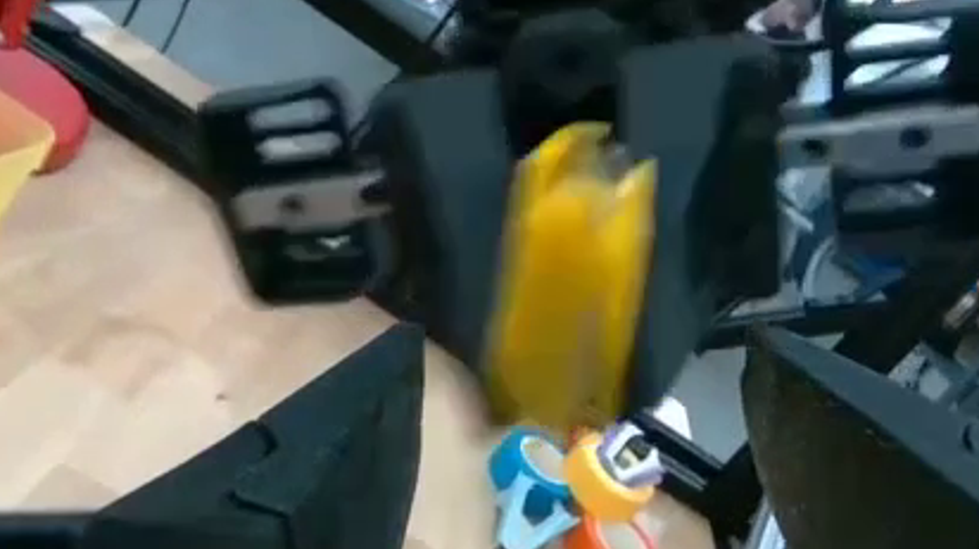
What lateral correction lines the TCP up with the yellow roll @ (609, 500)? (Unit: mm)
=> right: 58
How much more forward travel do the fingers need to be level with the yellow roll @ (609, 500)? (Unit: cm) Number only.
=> 32.7
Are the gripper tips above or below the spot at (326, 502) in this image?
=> above
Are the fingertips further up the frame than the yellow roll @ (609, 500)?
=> yes
